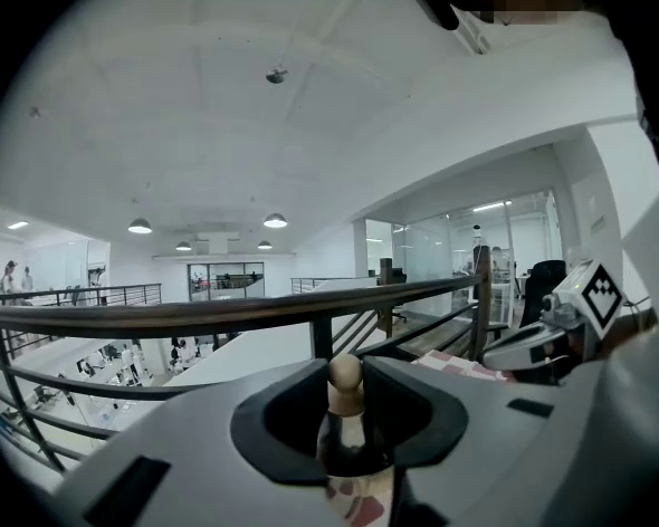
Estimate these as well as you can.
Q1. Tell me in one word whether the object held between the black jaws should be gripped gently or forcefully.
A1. Gently

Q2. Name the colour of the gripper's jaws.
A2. Black

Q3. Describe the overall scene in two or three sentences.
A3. A gripper with dark jaws holds an object with a rounded wooden top, in front of a dark railing on an upper level of a bright, white indoor space. Pendant lamps hang from the ceiling, and a lower floor with equipment can be seen past the railing on the left. On the right there are glass-walled rooms, a dark chair and a device bearing a black-and-white square marker.

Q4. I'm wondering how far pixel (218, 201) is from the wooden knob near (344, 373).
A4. I get 5.51 m.

